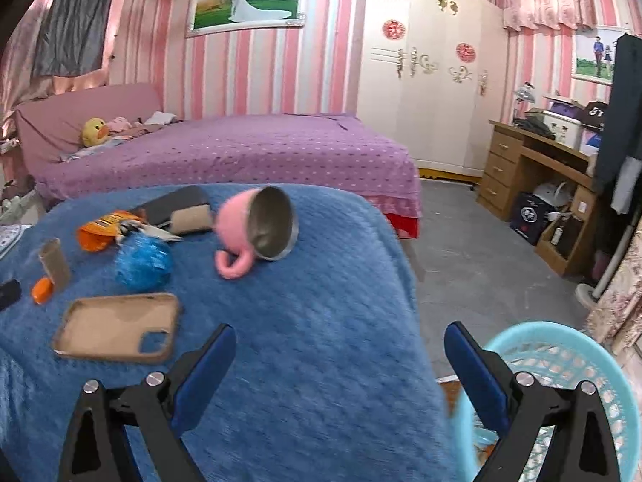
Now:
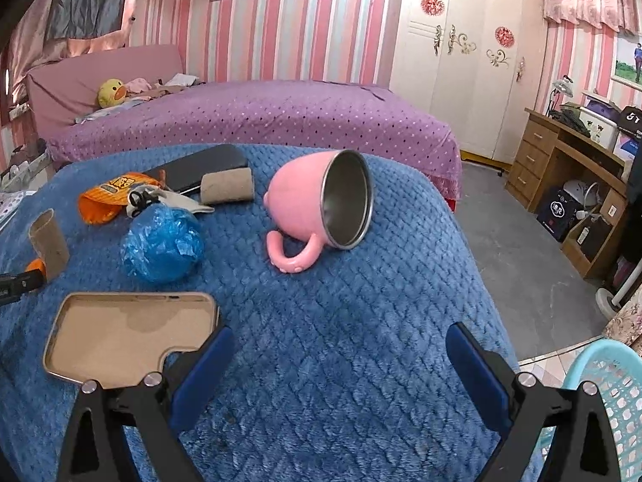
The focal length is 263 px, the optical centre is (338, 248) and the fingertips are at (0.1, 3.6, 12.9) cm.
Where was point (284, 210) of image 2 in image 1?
[227, 234]
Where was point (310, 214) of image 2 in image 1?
[241, 236]
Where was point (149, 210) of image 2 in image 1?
[132, 236]
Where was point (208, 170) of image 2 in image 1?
[177, 208]
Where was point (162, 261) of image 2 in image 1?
[142, 272]
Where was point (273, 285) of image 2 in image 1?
[218, 287]
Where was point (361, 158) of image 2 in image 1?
[281, 191]
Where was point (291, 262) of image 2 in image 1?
[230, 271]
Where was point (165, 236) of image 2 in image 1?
[144, 254]
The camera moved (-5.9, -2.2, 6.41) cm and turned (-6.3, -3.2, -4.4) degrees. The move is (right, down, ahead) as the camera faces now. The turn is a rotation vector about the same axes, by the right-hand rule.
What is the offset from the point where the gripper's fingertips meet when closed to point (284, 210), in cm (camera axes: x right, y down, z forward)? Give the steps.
Match in image 1: (227, 234)
Lens distortion: too large to triangulate
Depth by eye ≈ 19.4 cm
Right of the camera ≈ -4.1 cm
Down from the camera ≈ -2.9 cm
From the fingertips = (right, down, depth) − fingertips = (-4.1, -2.9, 19.4) − (0.1, 3.6, 12.9) = (-4.2, -6.5, 6.5) cm
Is that point where the fingertips would close? no
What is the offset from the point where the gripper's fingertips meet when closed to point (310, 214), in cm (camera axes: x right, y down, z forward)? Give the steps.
Match in image 1: (241, 236)
Lens distortion: too large to triangulate
Depth by eye ≈ 17.9 cm
Right of the camera = (x − centre x) × depth ÷ focal length = (310 − 338) × 17.9 ÷ 263 = -1.9 cm
Down from the camera = (y − centre y) × depth ÷ focal length = (214 − 248) × 17.9 ÷ 263 = -2.3 cm
From the fingertips = (right, down, depth) − fingertips = (-1.9, -2.3, 17.9) − (0.1, 3.6, 12.9) = (-2.0, -5.9, 5.0) cm
Is that point where the fingertips would close? no
